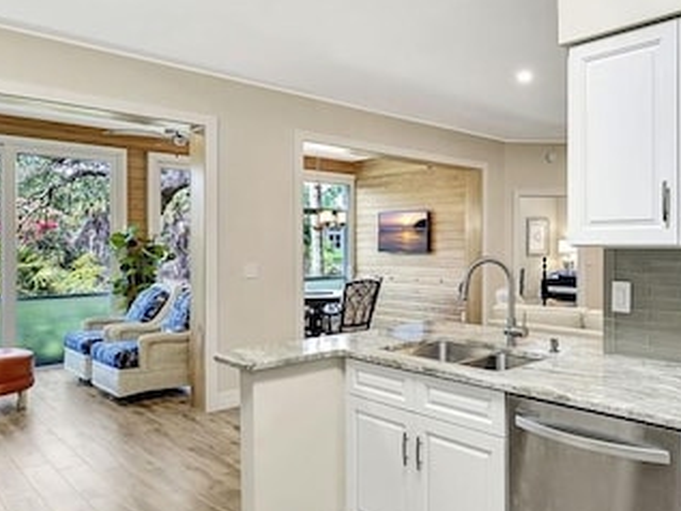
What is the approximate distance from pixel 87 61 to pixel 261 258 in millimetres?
1862

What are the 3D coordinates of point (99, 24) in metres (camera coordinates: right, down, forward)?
(-1.42, -1.44, 4.03)

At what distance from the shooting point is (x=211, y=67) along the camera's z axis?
479cm

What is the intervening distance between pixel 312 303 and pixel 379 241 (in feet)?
6.87

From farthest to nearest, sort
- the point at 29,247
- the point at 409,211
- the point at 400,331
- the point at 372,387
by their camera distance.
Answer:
the point at 409,211, the point at 29,247, the point at 400,331, the point at 372,387

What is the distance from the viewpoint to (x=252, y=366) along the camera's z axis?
2.38 m

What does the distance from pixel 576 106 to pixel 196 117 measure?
3484 mm

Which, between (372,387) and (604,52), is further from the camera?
(372,387)

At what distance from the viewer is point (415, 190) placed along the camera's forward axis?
8588 mm

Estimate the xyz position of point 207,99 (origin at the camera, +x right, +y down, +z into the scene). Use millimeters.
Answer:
(-971, -1227, 4907)

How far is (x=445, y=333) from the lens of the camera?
286 cm

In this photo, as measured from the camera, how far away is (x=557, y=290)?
9.14 meters

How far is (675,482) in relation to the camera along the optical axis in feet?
4.68

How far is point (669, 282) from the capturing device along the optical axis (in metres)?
2.01

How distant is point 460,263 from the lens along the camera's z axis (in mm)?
7901

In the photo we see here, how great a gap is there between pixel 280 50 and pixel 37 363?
464 centimetres

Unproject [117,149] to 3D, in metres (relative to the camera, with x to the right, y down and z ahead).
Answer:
(-2.32, -1.17, 7.09)

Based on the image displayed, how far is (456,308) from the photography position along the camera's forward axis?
792cm

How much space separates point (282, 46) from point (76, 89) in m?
1.40

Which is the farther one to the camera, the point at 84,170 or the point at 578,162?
the point at 84,170

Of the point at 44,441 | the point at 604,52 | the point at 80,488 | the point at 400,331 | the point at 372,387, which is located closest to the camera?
the point at 604,52

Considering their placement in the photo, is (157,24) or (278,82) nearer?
(157,24)

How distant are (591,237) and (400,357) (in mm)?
885
